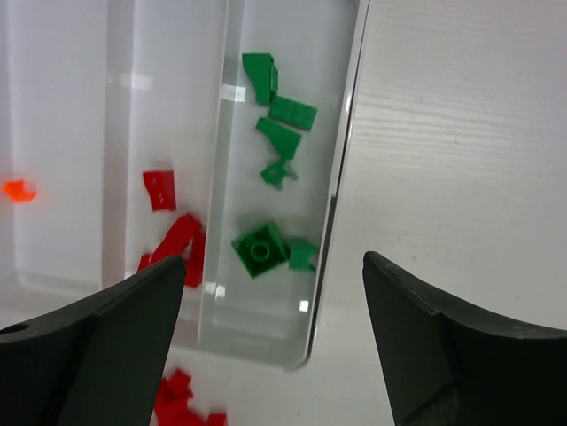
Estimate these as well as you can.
measured fingertip distance to the small orange lego - 25.0 cm
the small green brick @ column 288, row 111 along-axis offset from the gripper tips - 12.8 cm
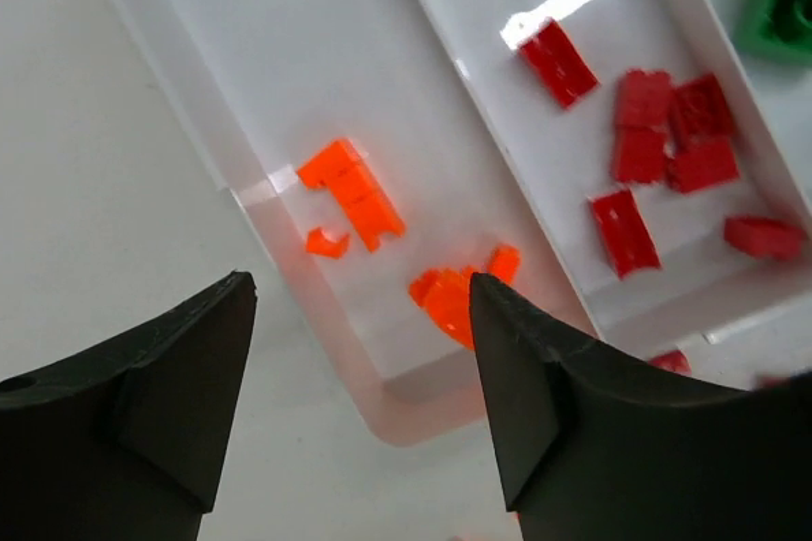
measured fingertip distance to the small green brick @ column 774, row 30 - 16.7 cm
the tray @ column 300, row 21 along-axis offset from the gripper tips - 13.6 cm
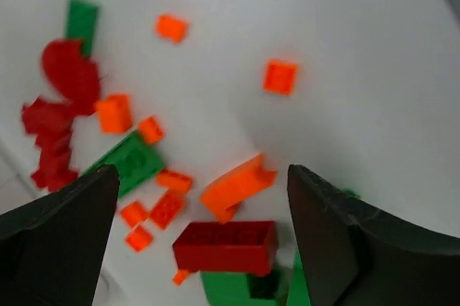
measured fingertip distance to the small orange brick @ column 280, row 73 - 7.8 cm
the green brick @ column 138, row 163 along-axis offset from the gripper tips - 5.7 cm
